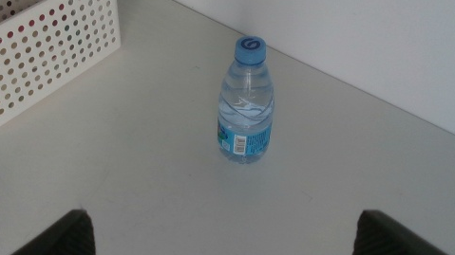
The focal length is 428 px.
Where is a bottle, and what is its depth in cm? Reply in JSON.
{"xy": [245, 104], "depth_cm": 45.6}
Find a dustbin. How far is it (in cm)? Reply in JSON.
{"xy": [12, 43], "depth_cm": 52.6}
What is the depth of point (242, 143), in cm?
49.2
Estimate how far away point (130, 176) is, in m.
0.521
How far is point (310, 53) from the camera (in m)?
0.658
